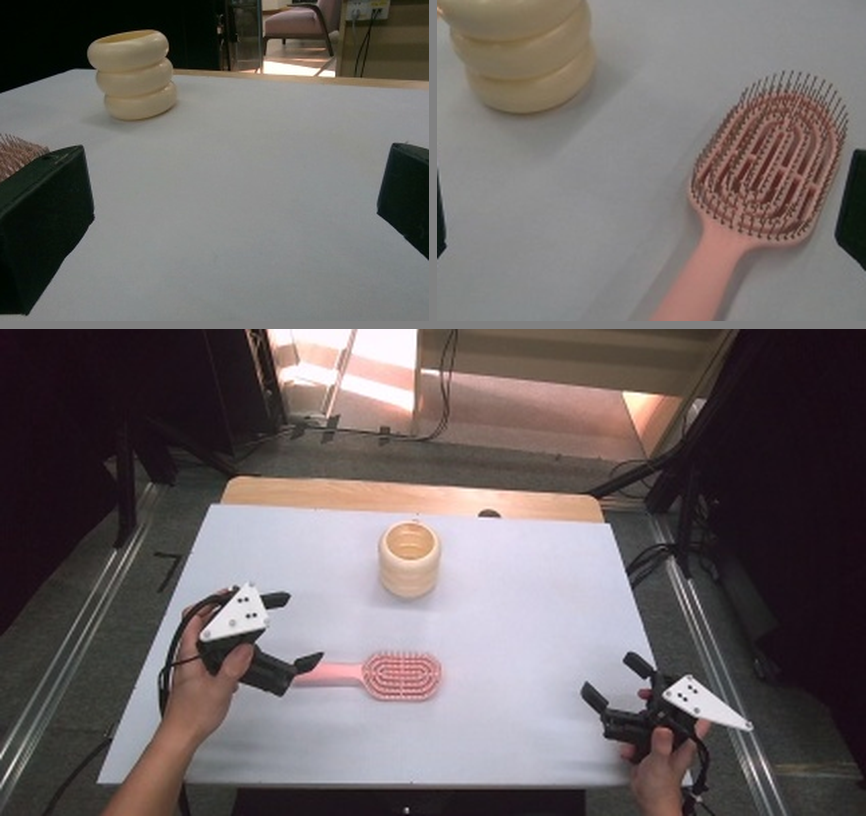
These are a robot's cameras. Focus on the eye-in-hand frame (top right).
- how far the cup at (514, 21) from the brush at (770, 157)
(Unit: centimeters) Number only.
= 17.9
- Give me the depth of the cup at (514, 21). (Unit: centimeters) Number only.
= 23.6
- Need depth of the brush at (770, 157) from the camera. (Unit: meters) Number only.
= 0.262
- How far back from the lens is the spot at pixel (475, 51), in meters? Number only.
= 0.254
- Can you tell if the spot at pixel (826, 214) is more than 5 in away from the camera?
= Yep
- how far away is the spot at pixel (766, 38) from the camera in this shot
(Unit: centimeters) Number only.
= 35.7
